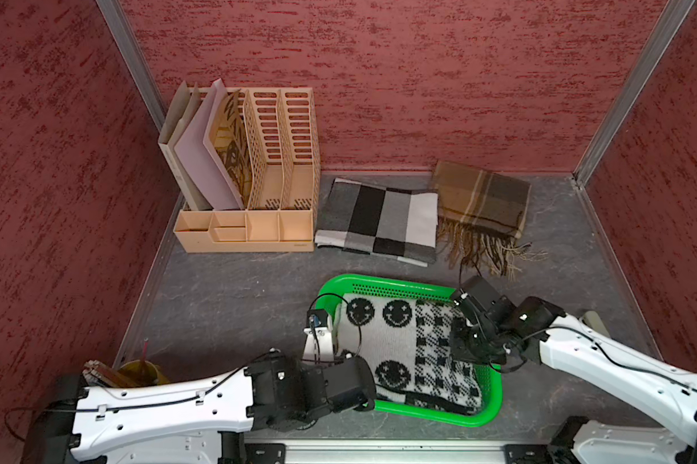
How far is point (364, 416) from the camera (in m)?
0.809
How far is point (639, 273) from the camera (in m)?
1.022
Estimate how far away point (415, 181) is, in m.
1.220
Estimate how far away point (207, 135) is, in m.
0.895
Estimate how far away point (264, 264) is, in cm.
103.3
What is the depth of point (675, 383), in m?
0.454
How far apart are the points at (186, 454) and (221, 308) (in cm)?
40.2
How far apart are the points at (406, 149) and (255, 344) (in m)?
0.667
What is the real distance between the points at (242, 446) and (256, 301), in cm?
35.0
